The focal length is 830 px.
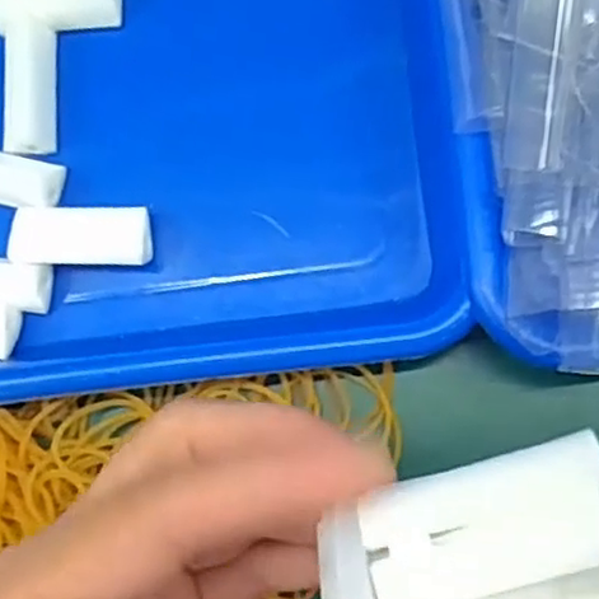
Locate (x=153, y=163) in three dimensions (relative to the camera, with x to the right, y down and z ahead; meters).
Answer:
(-0.052, -0.049, 0.303)

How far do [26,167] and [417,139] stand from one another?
0.136m

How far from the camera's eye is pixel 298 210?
0.296 m

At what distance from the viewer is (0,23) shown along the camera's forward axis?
0.995 ft

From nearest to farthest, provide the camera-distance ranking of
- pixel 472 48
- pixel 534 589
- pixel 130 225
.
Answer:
pixel 534 589 < pixel 472 48 < pixel 130 225

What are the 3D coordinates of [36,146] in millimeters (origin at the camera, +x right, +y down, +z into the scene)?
(-92, -53, 297)

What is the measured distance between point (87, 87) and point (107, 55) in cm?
1.4

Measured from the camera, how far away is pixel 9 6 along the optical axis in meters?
0.302

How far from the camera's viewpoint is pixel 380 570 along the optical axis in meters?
0.146

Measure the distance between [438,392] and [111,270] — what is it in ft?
0.396

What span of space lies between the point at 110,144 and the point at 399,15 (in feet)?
0.372

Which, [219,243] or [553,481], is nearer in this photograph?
[553,481]

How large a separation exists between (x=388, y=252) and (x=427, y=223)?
0.054 ft

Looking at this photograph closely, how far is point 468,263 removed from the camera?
0.256m

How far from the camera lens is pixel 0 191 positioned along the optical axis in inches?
11.42

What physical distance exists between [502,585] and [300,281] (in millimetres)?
160

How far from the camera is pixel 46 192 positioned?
0.289 meters

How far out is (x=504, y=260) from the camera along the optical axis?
25.1 centimetres

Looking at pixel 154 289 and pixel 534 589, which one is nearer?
pixel 534 589

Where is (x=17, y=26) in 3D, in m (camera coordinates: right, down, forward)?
(-0.099, -0.096, 0.301)

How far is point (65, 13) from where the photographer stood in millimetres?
305

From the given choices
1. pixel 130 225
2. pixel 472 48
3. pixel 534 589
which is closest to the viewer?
pixel 534 589
